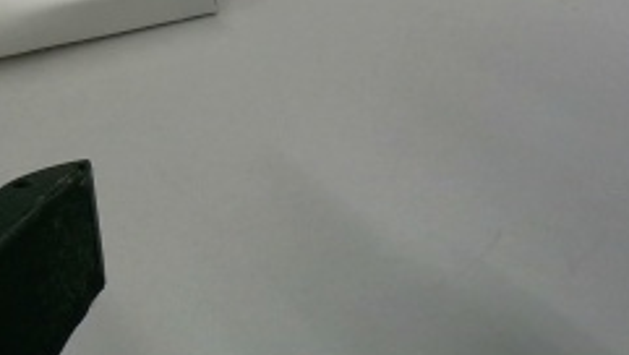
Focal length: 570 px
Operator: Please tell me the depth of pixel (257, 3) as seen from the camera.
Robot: Depth: 20.0 cm.
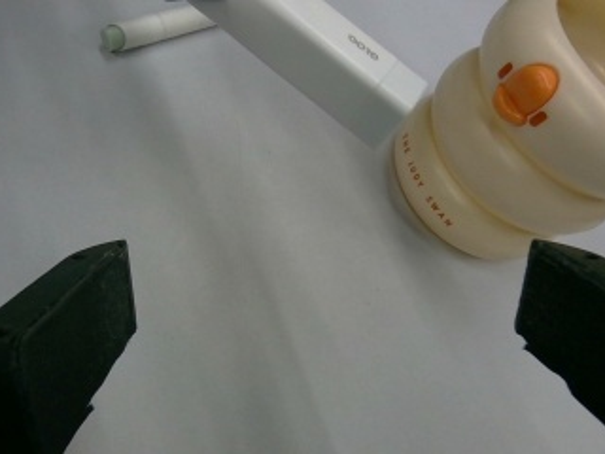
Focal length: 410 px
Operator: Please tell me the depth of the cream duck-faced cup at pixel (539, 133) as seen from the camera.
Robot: Depth: 15.2 cm.
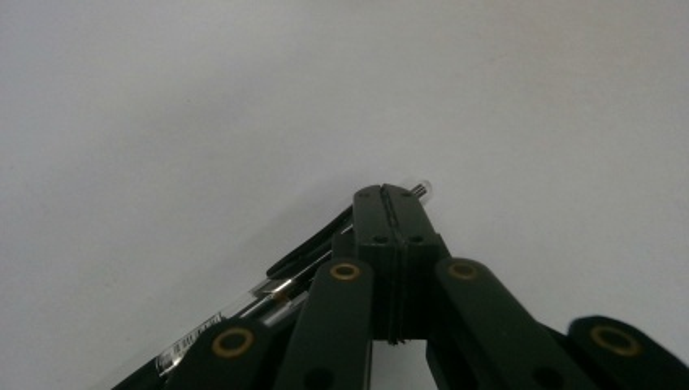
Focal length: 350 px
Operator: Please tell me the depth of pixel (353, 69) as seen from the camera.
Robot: Depth: 14.6 cm.
